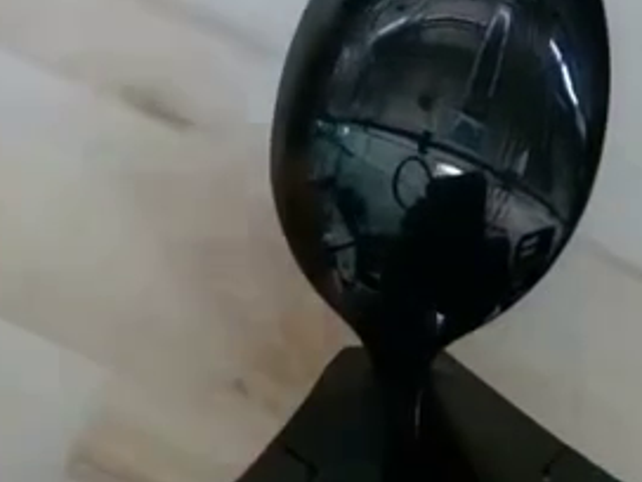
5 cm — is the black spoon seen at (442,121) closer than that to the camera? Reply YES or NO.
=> NO
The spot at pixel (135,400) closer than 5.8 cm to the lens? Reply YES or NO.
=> NO
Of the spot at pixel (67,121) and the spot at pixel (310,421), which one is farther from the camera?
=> the spot at pixel (67,121)
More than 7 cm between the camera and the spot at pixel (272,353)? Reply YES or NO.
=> YES
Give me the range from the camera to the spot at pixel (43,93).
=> 13.4 cm
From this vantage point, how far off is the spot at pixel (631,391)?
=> 13.0 cm
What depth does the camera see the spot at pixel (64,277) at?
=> 13.5 cm
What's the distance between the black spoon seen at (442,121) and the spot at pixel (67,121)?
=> 7.6 cm
